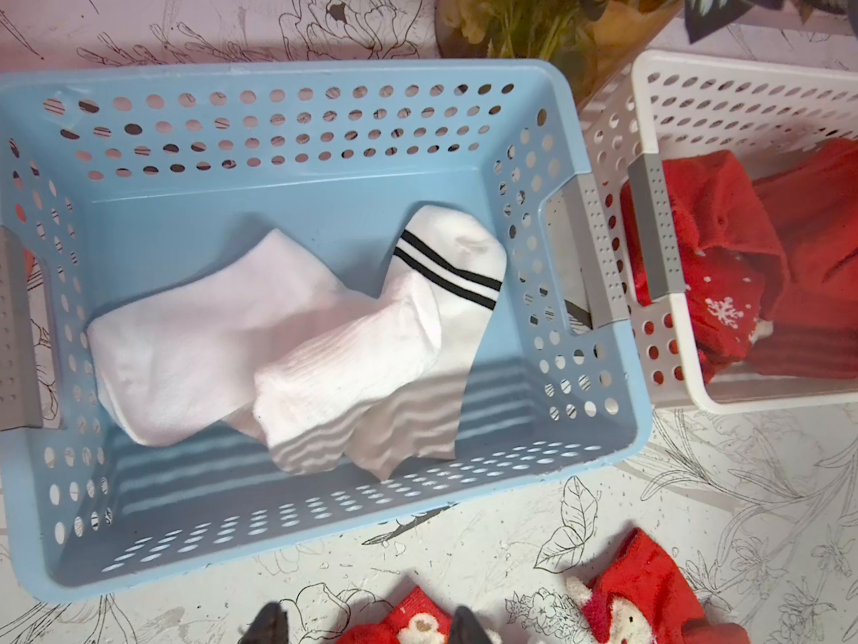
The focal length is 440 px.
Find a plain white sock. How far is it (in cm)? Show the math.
Position in the image: (180, 348)
Edge pixels: (100, 398), (337, 279)
Apparent size = √((337 - 100)² + (398 - 279)²) = 265 px
True size ≈ 14.4 cm
Depth = focal length · true size / apparent size = 440 · 14.4 / 265 = 23.9 cm
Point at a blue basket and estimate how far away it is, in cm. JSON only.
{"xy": [137, 172], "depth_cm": 25.3}
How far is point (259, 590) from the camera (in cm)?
25.6
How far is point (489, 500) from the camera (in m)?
0.294
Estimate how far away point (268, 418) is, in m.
0.225
